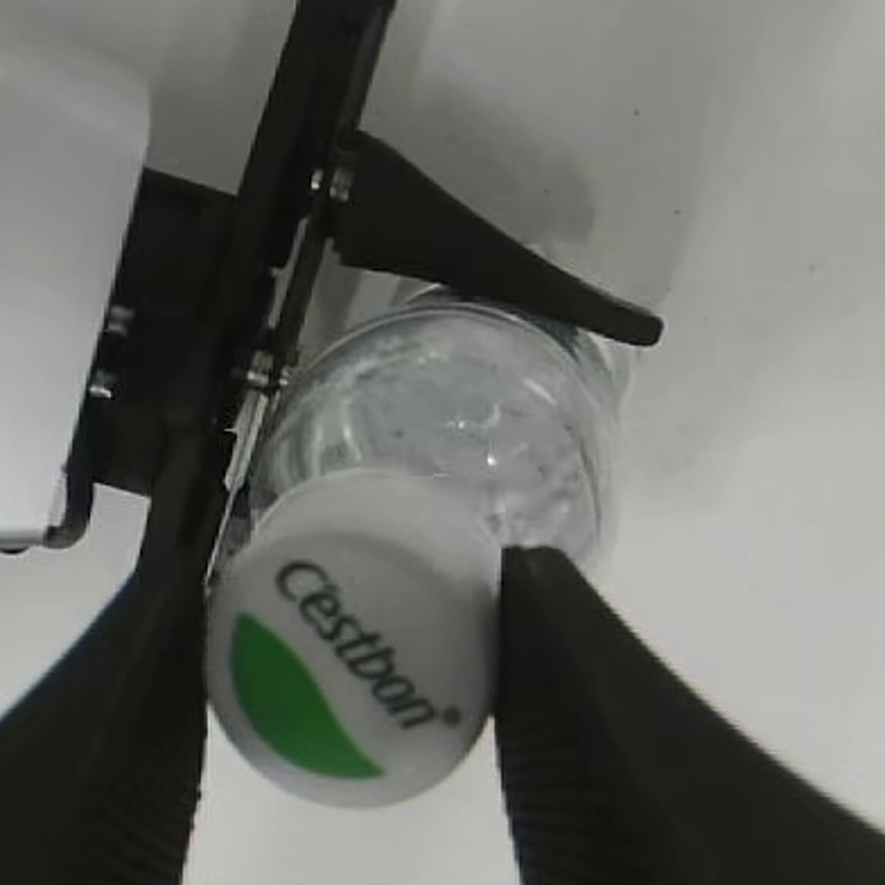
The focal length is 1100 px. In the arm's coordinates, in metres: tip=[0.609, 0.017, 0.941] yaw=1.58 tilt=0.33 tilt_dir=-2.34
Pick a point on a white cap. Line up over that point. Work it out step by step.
White cap: at (351, 667)
Where the gripper would land: (356, 630)
Gap right in the image ≈ 0.000 m
Gap up in the image ≈ -0.004 m
Image right, in the arm's axes = (cos(yaw), sin(yaw)) = (cos(1.58), sin(1.58)) = (-0.009, 1.000)
Image up, in the arm's axes = (-sin(yaw), cos(yaw)) = (-1.000, -0.009)
Move = gap right × image right + gap up × image up = 0.000 × (-0.009, 1.000) + (-0.004) × (-1.000, -0.009) = (0.004, 0.000) m
Goal = tip + move = (0.609, 0.017) + (0.004, 0.000) = (0.613, 0.017) m
Length of the move = √(0.004² + 0.000²) = 0.004 m
Lined up already (within 0.02 m)? 0.004 < 0.02, so yes
